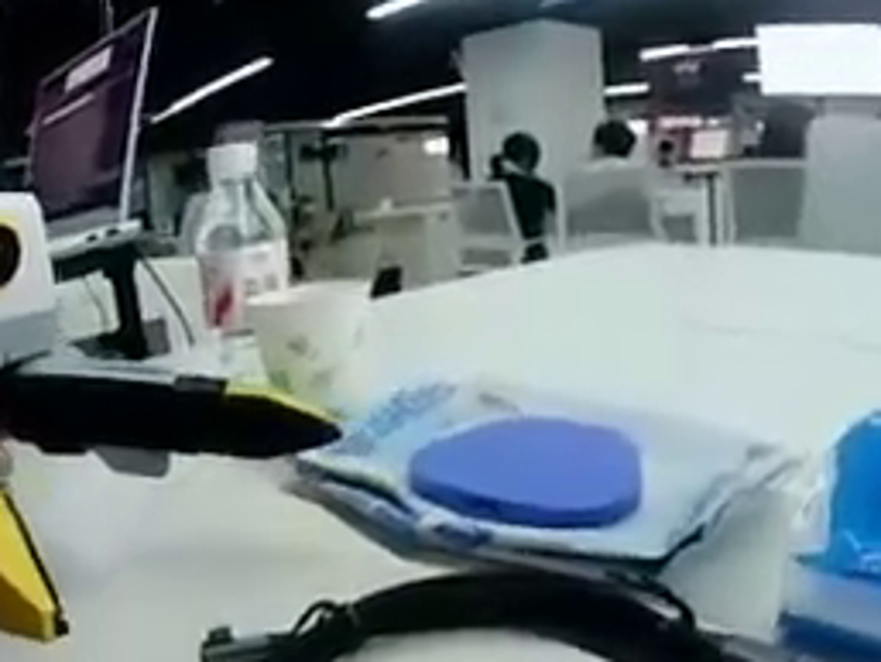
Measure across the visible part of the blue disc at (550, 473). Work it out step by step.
Real size ≈ 8.9 cm
Opposite edges: (409, 473), (639, 473)
Size in the image = 639 − 409 = 230 px
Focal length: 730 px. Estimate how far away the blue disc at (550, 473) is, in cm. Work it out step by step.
Depth = focal length × real size / size in the image = 730 × 8.9 / 230 = 28.2 cm
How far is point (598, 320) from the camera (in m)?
0.613
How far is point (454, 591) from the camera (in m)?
0.207
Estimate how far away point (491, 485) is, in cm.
26.9
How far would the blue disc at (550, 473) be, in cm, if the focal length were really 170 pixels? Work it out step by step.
Depth = focal length × real size / size in the image = 170 × 8.9 / 230 = 6.6 cm
